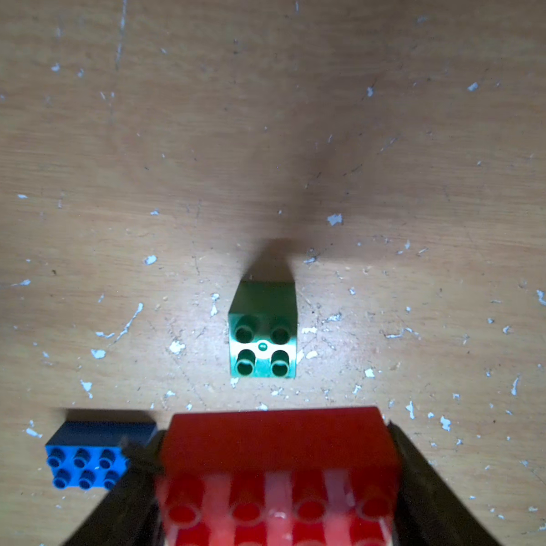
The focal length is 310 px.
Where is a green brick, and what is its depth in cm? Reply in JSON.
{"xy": [264, 315], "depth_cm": 13.1}
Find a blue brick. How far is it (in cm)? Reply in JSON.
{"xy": [88, 461], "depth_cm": 18.9}
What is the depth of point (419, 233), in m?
0.162
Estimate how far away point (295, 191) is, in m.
0.159
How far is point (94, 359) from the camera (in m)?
0.194
